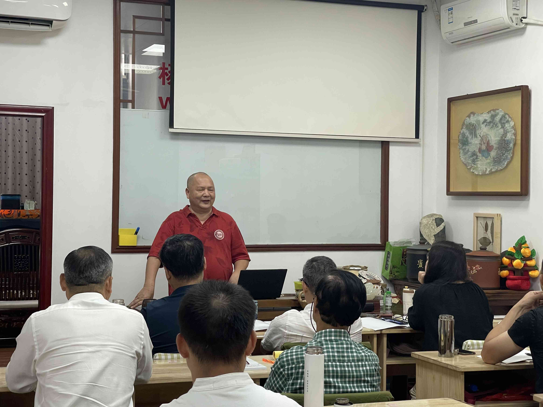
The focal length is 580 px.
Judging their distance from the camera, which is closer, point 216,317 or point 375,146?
point 216,317

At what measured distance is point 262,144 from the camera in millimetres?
4887

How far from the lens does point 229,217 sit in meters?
4.28

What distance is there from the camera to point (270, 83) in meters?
4.82

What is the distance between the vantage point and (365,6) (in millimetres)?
5047

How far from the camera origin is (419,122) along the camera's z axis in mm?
5223

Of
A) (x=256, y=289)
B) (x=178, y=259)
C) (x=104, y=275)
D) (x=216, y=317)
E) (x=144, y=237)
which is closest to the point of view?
(x=216, y=317)

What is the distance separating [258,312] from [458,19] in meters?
2.93

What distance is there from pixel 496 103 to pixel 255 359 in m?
3.05

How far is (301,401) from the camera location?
1891 mm

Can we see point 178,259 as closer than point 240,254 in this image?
Yes

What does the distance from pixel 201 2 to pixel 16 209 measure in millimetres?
3252

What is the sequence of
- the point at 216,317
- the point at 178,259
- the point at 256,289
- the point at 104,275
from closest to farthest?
the point at 216,317
the point at 104,275
the point at 178,259
the point at 256,289

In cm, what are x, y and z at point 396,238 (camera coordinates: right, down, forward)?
(114, 32, 523)

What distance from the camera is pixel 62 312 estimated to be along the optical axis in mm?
1936

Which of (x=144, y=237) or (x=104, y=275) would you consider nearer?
(x=104, y=275)

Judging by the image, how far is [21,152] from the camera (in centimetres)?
735

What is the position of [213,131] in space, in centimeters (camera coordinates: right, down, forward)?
(-47, -59, 468)

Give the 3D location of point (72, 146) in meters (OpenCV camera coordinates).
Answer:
(-1.53, -0.44, 4.43)

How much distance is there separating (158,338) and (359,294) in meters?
0.91

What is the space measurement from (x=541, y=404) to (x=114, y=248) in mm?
3278

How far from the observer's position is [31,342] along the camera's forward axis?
193 centimetres

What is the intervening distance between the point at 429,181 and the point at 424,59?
112cm
